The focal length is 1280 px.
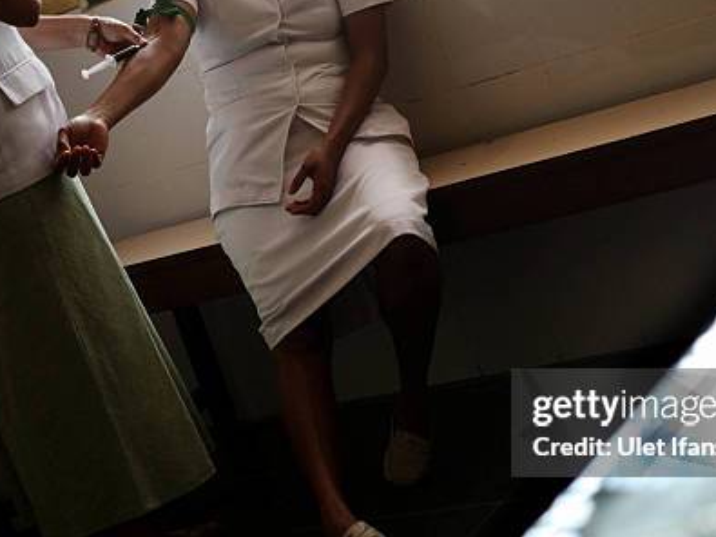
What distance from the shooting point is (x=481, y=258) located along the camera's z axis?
3.76 meters

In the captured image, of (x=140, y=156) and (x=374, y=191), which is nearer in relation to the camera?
(x=374, y=191)

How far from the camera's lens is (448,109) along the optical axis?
3.71 metres

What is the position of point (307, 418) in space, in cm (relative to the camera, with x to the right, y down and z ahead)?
(-12, 37, 312)

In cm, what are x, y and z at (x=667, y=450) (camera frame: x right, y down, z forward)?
(21, 12, 84)

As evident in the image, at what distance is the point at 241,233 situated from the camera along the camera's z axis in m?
3.29

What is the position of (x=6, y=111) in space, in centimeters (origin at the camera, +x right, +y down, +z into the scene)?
(-78, -35, 287)

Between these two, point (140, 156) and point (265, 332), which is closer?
point (265, 332)

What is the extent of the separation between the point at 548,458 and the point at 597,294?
3.81ft

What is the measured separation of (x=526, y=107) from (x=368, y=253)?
0.83 metres

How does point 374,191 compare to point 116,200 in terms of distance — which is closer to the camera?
point 374,191

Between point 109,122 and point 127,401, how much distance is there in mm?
659

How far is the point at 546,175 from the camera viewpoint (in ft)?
10.4

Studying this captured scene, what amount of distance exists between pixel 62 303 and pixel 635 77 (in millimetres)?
1655

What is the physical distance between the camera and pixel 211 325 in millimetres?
4243

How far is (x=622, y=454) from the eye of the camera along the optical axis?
0.87 metres

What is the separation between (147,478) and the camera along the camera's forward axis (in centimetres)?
304

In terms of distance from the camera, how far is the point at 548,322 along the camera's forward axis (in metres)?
3.75

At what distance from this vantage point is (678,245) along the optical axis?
355 cm

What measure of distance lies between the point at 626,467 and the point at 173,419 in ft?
7.66

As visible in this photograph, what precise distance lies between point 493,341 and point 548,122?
68 centimetres
